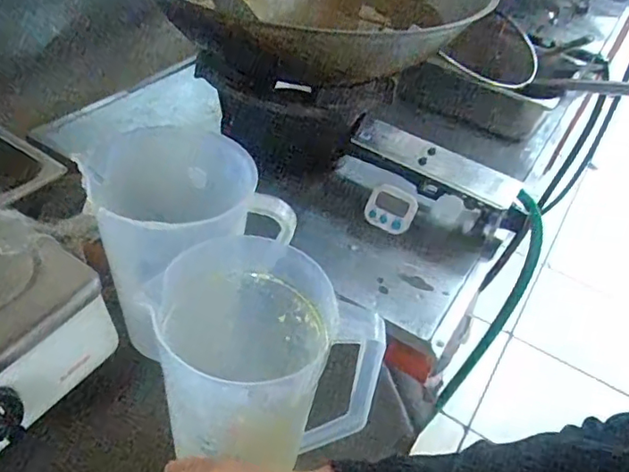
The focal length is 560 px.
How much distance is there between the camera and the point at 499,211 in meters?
0.82

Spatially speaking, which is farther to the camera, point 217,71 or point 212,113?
point 212,113

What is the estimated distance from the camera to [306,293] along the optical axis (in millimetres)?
455

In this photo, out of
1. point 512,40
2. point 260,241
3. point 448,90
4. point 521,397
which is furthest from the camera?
point 521,397

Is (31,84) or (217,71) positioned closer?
(217,71)

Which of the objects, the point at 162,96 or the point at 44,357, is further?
the point at 162,96

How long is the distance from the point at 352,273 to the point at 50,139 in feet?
1.71

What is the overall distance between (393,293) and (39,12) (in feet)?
2.60

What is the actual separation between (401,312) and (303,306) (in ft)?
0.89

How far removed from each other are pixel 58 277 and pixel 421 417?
398mm

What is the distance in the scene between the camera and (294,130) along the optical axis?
2.714ft

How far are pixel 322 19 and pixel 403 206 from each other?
468 mm

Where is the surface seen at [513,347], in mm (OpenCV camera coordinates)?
(607, 341, 1766)

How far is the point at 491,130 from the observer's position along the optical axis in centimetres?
103.4

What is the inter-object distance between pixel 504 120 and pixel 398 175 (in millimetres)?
277

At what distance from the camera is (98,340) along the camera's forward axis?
531 millimetres

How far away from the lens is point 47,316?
1.621 ft

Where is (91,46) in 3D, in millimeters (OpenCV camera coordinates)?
(-419, -355, 1028)

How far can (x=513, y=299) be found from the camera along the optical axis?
938 mm

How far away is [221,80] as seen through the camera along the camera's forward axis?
773 millimetres

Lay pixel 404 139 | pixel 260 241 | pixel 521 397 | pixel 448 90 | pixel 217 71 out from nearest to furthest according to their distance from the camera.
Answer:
pixel 260 241
pixel 217 71
pixel 404 139
pixel 448 90
pixel 521 397

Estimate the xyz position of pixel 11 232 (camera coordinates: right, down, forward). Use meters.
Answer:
(-0.296, -0.003, 0.528)

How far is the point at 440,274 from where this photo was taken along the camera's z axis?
76.5cm
